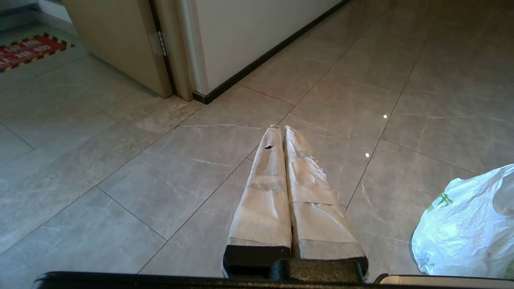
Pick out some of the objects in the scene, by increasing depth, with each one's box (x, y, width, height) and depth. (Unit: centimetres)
1. white plastic bag: [412, 164, 102, 115], 60.5 cm
2. wooden door: [65, 0, 108, 97], 123.6 cm
3. red door mat: [0, 33, 75, 39], 170.2 cm

